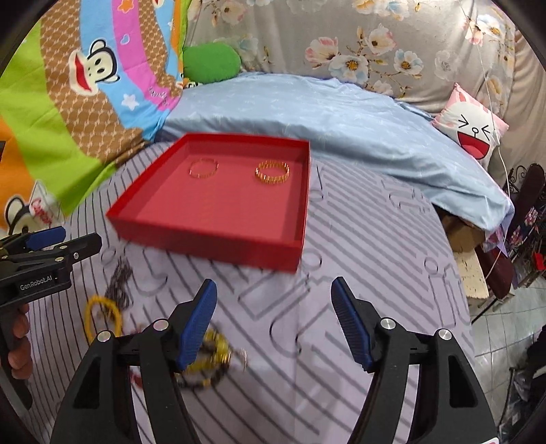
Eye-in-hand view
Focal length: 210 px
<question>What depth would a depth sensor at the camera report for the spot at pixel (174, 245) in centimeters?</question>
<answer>21.4 cm</answer>
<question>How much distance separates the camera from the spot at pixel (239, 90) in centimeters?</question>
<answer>69.0 cm</answer>
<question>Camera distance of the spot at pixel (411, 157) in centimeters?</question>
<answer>41.9 cm</answer>
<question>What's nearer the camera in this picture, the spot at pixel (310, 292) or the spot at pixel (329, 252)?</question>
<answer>the spot at pixel (310, 292)</answer>
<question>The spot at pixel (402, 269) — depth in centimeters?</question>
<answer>22.6 cm</answer>
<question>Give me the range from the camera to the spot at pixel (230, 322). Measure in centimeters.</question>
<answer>18.2 cm</answer>
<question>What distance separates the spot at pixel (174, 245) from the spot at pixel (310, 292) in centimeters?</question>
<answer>15.4 cm</answer>
